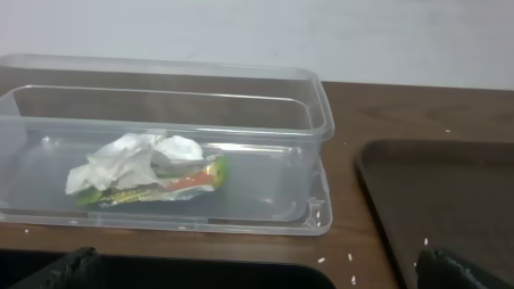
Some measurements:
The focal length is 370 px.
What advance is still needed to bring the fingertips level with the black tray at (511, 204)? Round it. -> 23 centimetres.
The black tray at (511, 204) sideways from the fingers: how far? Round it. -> 25 centimetres to the right, approximately.
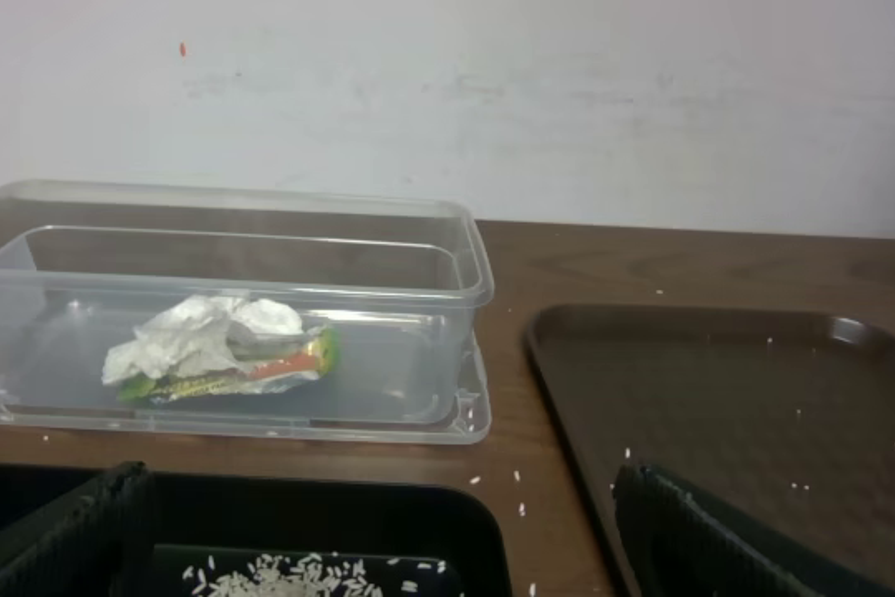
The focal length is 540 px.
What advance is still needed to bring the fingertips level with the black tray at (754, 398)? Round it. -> 23 centimetres.
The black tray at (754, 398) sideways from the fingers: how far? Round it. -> 25 centimetres to the right, approximately.
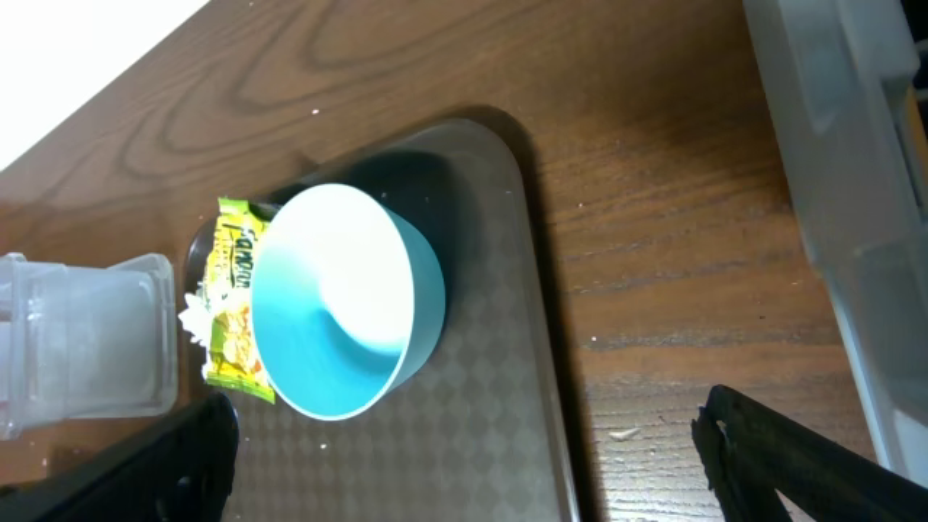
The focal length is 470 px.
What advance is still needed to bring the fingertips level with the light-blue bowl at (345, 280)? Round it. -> 19 centimetres.
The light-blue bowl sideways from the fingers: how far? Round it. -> 7 centimetres to the left, approximately.
